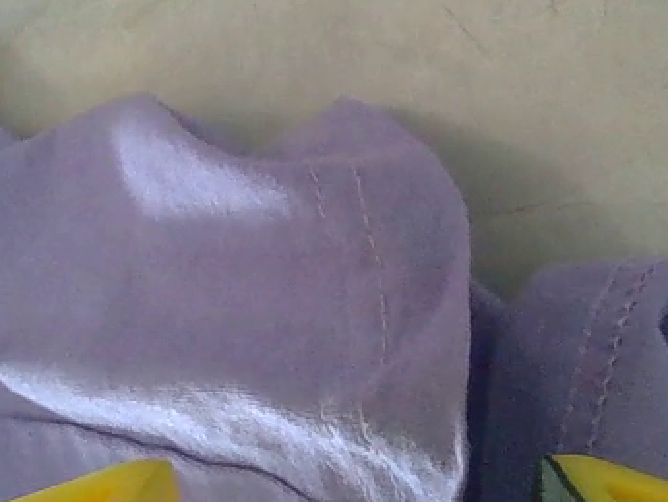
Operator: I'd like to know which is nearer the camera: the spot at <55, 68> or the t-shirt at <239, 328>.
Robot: The t-shirt at <239, 328>.
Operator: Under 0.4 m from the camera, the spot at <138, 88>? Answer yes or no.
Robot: Yes.
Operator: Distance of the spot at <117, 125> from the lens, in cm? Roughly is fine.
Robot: 17 cm.
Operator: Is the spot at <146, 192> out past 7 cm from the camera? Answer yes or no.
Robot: Yes.
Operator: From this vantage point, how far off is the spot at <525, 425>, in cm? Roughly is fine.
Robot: 12 cm.
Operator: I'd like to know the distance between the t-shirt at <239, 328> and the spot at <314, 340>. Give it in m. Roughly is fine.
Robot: 0.02 m.
